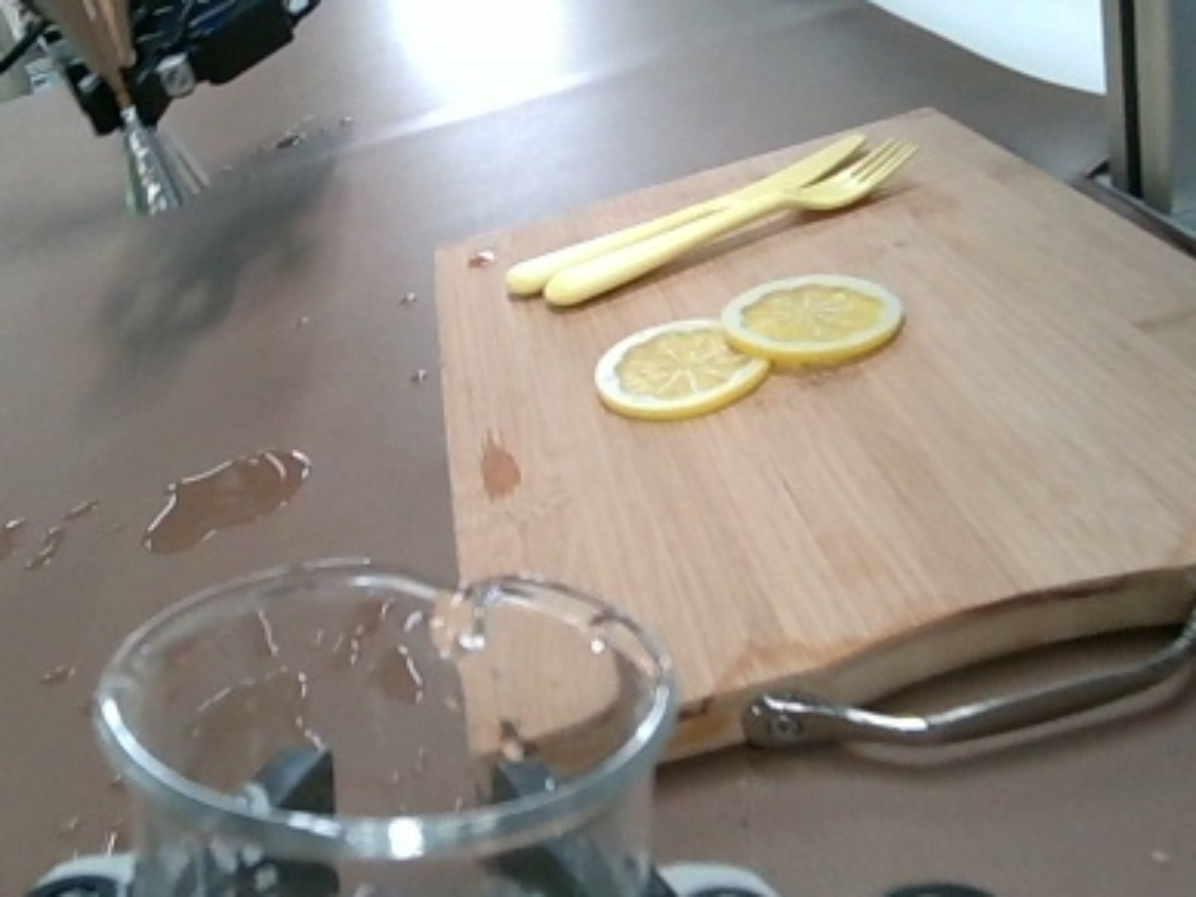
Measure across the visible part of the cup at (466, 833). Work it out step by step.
Real size ≈ 4.6 cm
Opposite edges: (137, 833), (645, 833)
Size in the image = 645 - 137 = 508 px
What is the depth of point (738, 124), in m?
0.652
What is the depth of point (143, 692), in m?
0.120
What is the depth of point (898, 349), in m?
0.367
